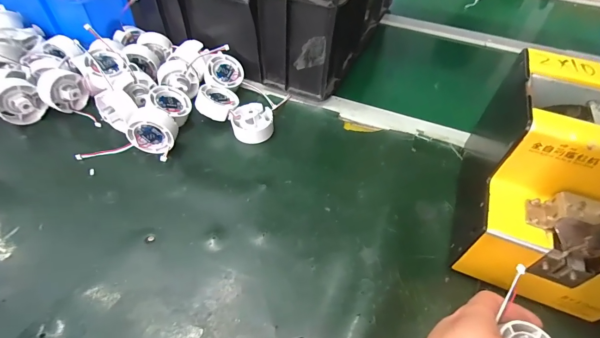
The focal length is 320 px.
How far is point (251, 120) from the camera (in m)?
0.41
